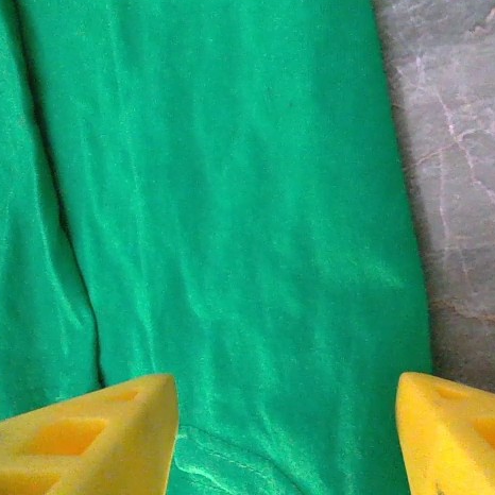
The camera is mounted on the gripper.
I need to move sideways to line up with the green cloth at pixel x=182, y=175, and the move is 4 cm left.
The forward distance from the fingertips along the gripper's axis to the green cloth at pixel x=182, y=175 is 7 cm.
